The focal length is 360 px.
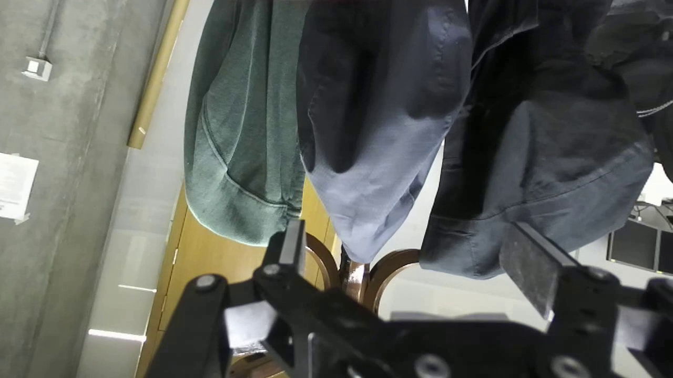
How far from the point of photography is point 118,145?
7.051ft

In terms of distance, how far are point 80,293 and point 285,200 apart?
2.25 metres

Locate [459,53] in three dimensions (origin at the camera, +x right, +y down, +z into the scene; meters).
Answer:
(0.080, -0.084, 0.222)

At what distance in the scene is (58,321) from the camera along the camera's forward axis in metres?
1.90

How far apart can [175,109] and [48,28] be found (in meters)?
0.76

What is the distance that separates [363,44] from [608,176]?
23.7cm

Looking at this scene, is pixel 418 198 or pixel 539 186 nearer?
pixel 539 186

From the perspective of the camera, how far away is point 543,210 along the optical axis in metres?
0.34

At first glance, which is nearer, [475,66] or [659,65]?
[475,66]

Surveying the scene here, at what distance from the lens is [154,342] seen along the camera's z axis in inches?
88.40

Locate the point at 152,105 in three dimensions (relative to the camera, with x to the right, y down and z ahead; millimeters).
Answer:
(-1130, -526, 2280)

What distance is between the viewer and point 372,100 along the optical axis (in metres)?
0.23

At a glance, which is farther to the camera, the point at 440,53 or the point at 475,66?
the point at 475,66

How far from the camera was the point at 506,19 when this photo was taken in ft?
1.21

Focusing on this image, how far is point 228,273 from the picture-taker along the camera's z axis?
234.8 cm

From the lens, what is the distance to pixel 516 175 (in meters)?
0.35

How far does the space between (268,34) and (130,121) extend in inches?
87.38

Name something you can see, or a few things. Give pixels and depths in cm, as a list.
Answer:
- dark navy jacket (379, 131): 21.9 cm
- green garment (236, 142): 37.7 cm
